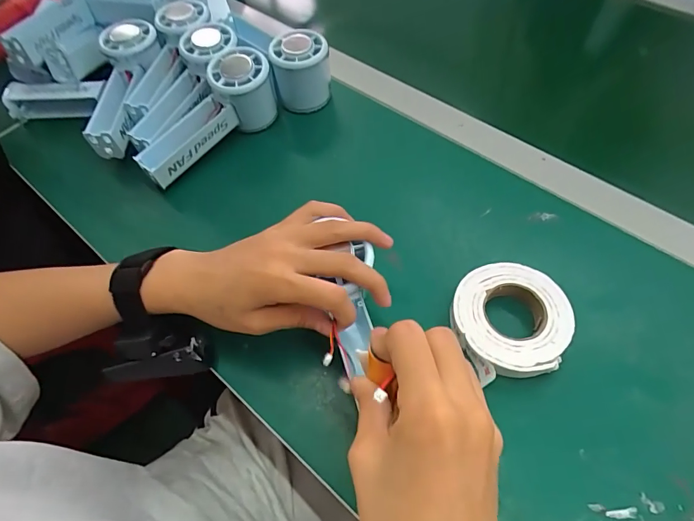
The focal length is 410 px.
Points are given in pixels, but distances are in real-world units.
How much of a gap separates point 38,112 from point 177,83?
0.540ft

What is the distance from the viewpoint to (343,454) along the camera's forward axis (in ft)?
0.891

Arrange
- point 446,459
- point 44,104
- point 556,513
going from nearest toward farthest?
point 446,459 → point 556,513 → point 44,104

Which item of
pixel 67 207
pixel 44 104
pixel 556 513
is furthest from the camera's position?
pixel 44 104

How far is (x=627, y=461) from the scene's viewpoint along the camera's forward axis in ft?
0.848

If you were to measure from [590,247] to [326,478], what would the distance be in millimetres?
268

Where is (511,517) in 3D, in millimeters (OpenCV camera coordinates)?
(98, 154, 247)

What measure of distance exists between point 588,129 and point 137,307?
1.090 m

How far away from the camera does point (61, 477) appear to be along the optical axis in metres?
0.274

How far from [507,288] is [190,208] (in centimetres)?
29.3

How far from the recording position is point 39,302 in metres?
0.296

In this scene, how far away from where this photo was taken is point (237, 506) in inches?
14.29

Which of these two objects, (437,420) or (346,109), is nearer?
(437,420)

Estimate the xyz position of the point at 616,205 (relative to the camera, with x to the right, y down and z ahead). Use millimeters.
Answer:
(238, -48, 365)

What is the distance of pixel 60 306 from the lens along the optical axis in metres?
0.294

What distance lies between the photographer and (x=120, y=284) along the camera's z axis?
0.905ft

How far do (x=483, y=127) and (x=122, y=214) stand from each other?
1.175 feet

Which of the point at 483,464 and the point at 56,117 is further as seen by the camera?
the point at 56,117

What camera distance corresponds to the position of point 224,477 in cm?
38.3

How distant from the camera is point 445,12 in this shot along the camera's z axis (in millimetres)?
873

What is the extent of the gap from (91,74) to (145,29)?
0.073 metres

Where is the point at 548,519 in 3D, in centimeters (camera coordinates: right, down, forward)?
(12.0, 15.4, 24.7)

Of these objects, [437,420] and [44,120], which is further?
[44,120]
